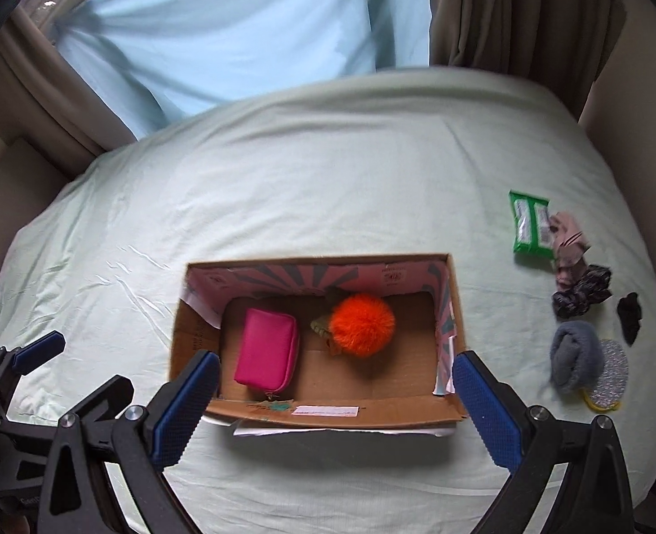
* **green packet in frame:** yes
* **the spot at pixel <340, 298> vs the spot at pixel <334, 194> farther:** the spot at pixel <334, 194>
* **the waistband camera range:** not in this picture
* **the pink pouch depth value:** 12.3 inches
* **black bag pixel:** not in this picture
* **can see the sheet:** yes
